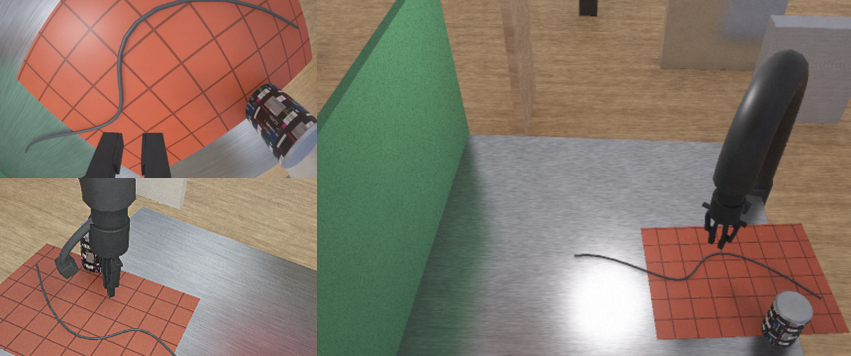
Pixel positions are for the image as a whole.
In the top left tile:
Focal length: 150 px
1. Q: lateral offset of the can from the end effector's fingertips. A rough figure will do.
Right 6 in
